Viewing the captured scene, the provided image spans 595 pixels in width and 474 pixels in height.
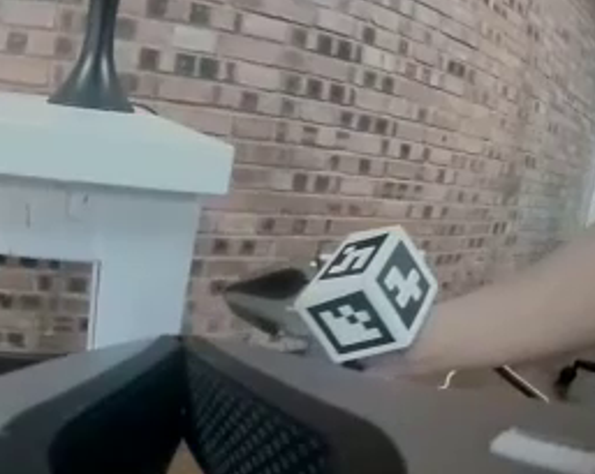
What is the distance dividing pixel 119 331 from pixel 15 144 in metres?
0.12

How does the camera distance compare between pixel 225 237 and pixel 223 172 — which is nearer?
pixel 223 172

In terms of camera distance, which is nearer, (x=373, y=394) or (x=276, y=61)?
(x=373, y=394)

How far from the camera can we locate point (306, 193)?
970mm

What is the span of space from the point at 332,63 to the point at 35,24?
730 millimetres

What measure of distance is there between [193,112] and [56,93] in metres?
0.47

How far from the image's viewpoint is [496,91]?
1302 millimetres

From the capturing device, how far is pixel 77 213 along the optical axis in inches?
5.91

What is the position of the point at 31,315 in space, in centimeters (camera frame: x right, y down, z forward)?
(-62.8, 22.7, 70.0)

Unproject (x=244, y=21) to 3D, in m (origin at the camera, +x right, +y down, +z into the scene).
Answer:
(-0.098, -0.494, 0.709)

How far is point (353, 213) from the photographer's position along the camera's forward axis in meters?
1.09

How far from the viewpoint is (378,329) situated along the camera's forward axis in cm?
27.2

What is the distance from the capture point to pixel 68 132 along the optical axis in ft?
0.37

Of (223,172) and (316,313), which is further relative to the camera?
(316,313)

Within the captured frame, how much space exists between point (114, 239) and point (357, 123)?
0.92 meters

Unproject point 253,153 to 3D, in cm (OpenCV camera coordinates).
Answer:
(-10.3, -20.3, 84.4)

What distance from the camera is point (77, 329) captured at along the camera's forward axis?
0.78m

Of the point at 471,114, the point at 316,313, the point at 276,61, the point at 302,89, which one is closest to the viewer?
the point at 316,313

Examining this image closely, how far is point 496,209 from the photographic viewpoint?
1.55 m

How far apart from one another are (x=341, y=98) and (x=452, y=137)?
1.717ft

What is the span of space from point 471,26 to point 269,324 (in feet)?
4.25

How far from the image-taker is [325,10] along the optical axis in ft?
2.65

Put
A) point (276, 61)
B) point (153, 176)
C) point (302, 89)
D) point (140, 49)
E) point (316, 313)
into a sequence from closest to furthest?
point (153, 176), point (316, 313), point (140, 49), point (276, 61), point (302, 89)
